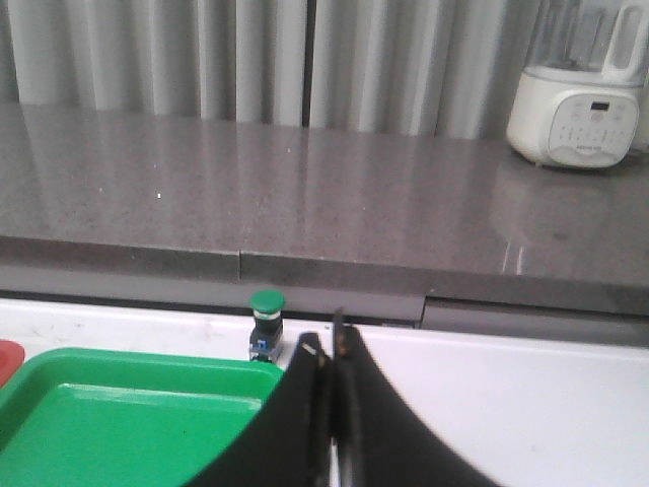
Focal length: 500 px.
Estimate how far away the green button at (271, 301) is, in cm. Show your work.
Actual size ≈ 3.7 cm
Endpoints: (249, 301), (284, 301)
Size in the image = 284 − 249 = 35 px
Depth = focal length × actual size ÷ size in the image = 500 × 3.7 ÷ 35 = 52.9 cm
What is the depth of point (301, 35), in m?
1.079
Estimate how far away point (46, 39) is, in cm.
109.8
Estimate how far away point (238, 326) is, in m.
0.611
